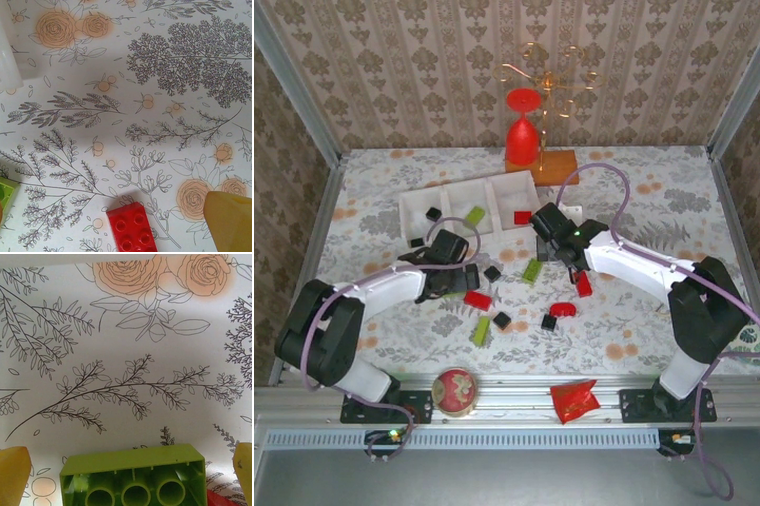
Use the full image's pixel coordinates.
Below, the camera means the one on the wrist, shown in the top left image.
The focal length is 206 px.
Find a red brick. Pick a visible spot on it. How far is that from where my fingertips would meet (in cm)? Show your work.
Where the fingertips would meet: pixel (103, 204), depth ≈ 9.3 cm
Red brick: pixel (134, 231), depth ≈ 16.8 cm
Ahead = object depth - fingertip depth = 16.8 - 9.3 = 7.5 cm
Right of the fingertips ≈ 2.6 cm
Down from the fingertips ≈ 5.2 cm
Straight-line distance = sqrt(ahead^2 + right^2 + down^2) = sqrt(7.5^2 + 2.6^2 + 5.2^2) = 9.5 cm
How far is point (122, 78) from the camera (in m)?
0.209
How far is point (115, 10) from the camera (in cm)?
22.1
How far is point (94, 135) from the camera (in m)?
0.197
